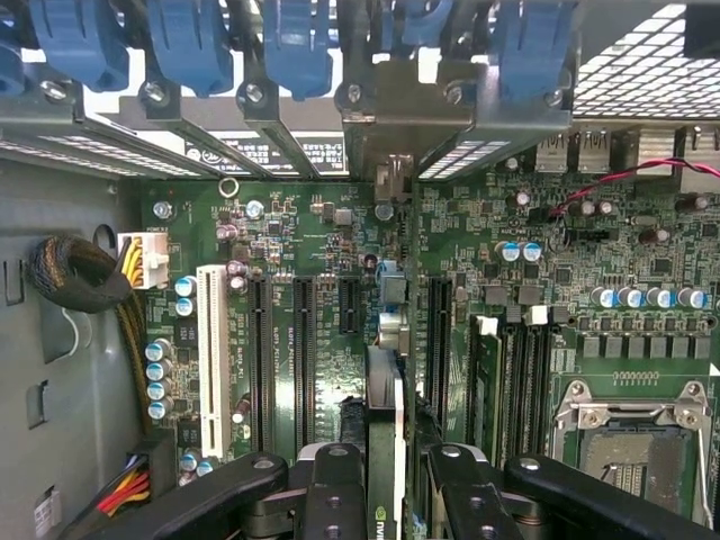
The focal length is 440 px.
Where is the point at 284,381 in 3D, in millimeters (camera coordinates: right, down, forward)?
(-35, 50, 207)

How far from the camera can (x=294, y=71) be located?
0.079 m

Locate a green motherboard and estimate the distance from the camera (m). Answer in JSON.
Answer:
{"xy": [326, 236], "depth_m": 0.201}

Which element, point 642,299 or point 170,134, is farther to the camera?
point 642,299

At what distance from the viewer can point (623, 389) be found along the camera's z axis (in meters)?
0.208

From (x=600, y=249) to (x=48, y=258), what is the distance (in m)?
0.219

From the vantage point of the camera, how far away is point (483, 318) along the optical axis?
190 mm

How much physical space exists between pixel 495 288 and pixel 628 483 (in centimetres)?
11.7

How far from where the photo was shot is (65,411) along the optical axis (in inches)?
6.37

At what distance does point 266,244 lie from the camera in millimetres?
201

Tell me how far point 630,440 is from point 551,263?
0.094 metres

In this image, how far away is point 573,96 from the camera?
0.299 feet

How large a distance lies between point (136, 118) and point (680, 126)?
0.186m

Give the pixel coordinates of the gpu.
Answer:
[383, 395]

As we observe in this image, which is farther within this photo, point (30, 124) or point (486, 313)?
point (486, 313)

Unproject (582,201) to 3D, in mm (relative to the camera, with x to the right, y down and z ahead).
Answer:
(97, -32, 192)

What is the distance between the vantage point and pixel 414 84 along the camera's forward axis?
0.296 ft

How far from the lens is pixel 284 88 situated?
0.272 ft

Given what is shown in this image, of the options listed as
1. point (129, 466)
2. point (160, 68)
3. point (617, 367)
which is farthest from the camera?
point (617, 367)

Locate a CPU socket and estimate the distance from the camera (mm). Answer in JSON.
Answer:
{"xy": [635, 444], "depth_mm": 210}
